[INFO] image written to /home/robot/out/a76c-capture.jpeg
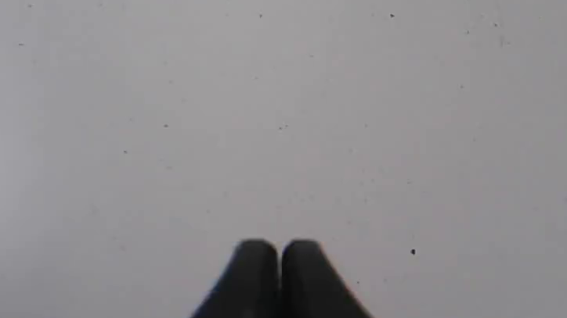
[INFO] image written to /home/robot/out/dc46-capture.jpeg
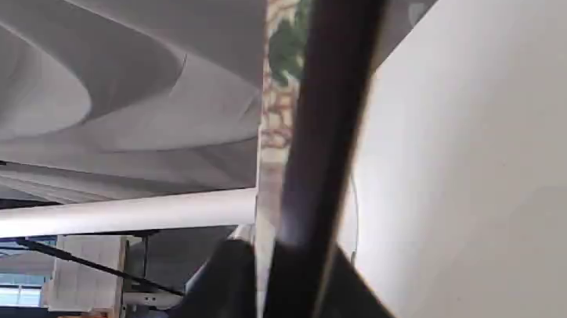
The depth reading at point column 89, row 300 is 2.816 meters.
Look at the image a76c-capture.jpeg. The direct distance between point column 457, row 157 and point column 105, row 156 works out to 0.149 meters.
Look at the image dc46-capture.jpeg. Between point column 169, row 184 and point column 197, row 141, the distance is 0.352 meters.
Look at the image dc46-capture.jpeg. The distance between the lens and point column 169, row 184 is 2.782 meters.
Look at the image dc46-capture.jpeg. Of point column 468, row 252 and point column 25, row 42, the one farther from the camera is point column 25, row 42.
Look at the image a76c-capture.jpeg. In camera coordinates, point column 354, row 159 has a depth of 0.300 meters.
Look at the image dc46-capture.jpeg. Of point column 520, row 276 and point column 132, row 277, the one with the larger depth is point column 132, row 277.
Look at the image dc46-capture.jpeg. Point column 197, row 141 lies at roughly 2.504 meters from the camera.
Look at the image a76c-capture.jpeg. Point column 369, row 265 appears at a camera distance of 0.285 meters.
